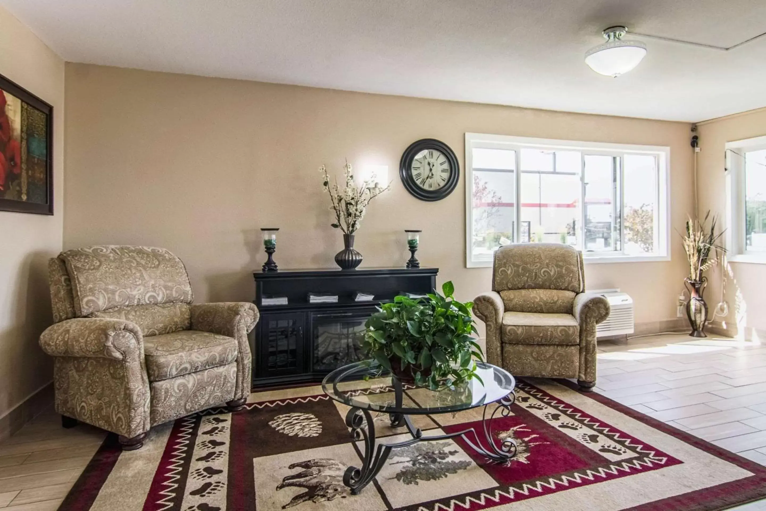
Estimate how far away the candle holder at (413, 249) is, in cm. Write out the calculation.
Edges: (412, 229), (412, 268)
Actual size ≈ 34.0 cm
Apparent size = 268 - 229 = 39 px
Focal length ≈ 450 px
Depth = focal length * actual size / apparent size = 450 * 34.0 / 39 = 392.3 cm
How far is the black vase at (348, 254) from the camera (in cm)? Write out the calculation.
Edges: (348, 233), (348, 270)
Actual size ≈ 29.5 cm
Apparent size = 270 - 233 = 37 px
Depth = focal length * actual size / apparent size = 450 * 29.5 / 37 = 358.8 cm
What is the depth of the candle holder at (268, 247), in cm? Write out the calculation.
Edges: (270, 227), (270, 271)
Actual size ≈ 34.8 cm
Apparent size = 271 - 227 = 44 px
Depth = focal length * actual size / apparent size = 450 * 34.8 / 44 = 355.9 cm
